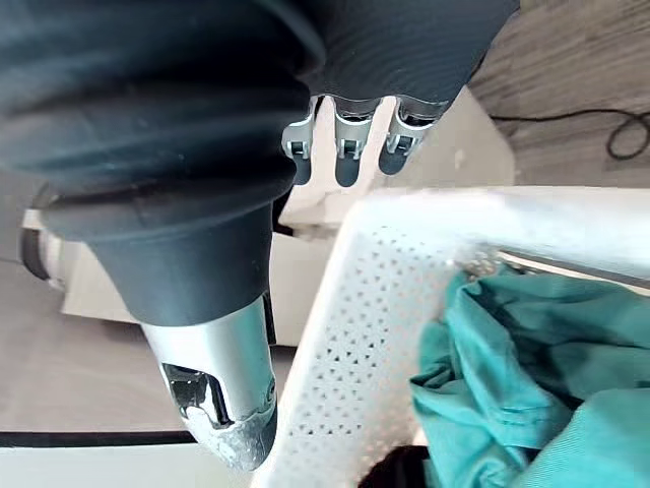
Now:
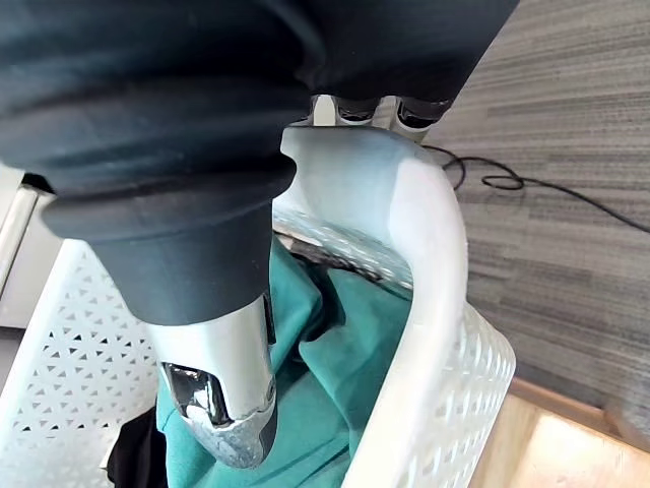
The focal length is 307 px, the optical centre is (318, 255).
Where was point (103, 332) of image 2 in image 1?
[332, 329]
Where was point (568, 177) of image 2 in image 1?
out of view
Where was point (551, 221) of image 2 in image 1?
out of view
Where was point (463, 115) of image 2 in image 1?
[612, 73]
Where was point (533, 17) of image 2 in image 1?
out of view
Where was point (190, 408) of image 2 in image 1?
on the gripper
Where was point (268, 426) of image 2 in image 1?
on the gripper
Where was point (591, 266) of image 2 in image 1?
out of view
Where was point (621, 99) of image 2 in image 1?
out of view
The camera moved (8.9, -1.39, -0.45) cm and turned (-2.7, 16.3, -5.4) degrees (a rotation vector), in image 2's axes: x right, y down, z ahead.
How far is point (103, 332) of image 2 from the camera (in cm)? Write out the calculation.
In image 1: (332, 329)
Lens distortion: small
Without the rotation = (332, 329) rotated by (2.7, -16.3, 5.4) degrees = (237, 313)
Parallax in x = 237 − 103 = 134 px
Pixels from centre = 237 − 318 = -81 px
Depth = (focal length × move right − pixels from centre × move ahead) / parallax = (307 × 8.9 − (-81) × (-0.45)) / 134 = (2732.3 − 36.45) / 134 = 2695.85 / 134 = 20.1 cm
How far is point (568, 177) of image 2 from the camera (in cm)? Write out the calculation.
In image 1: out of view, so can't triangulate
Depth by eye ≈ 57.2 cm
